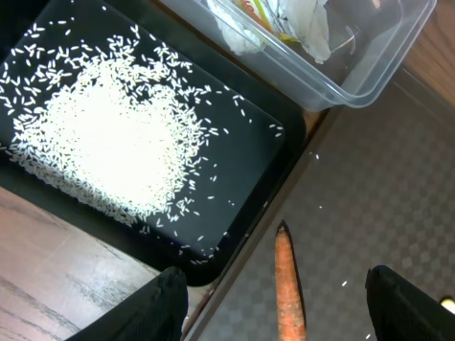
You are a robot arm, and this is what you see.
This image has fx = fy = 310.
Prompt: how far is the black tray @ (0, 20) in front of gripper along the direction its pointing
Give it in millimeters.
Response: 211 mm.

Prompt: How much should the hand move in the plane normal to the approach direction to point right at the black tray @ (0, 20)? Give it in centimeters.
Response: Left: 22.4 cm, then up: 7.3 cm.

